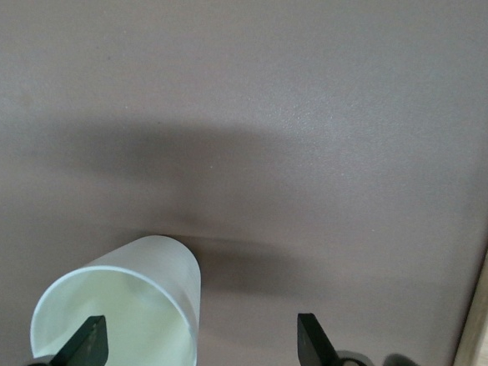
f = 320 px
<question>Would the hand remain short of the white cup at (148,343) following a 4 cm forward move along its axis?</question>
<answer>no</answer>
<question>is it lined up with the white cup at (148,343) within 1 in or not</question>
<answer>no</answer>
